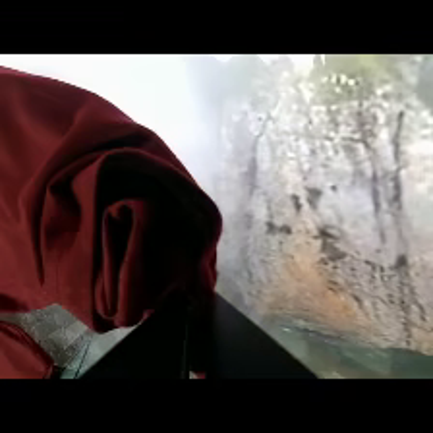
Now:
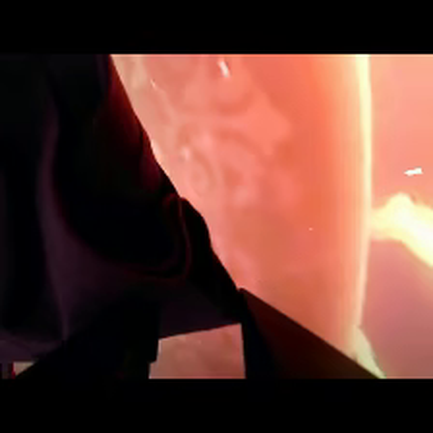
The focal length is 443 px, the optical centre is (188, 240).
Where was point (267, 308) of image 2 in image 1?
on the gripper
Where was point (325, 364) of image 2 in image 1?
on the gripper
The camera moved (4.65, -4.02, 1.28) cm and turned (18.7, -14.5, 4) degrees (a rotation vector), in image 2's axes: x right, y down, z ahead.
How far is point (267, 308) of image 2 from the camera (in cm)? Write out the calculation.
In image 1: it moves with the camera, so can't triangulate
Depth by eye: about 14.6 cm
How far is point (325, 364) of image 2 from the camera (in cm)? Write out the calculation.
In image 1: it moves with the camera, so can't triangulate
Depth by eye: about 10.7 cm
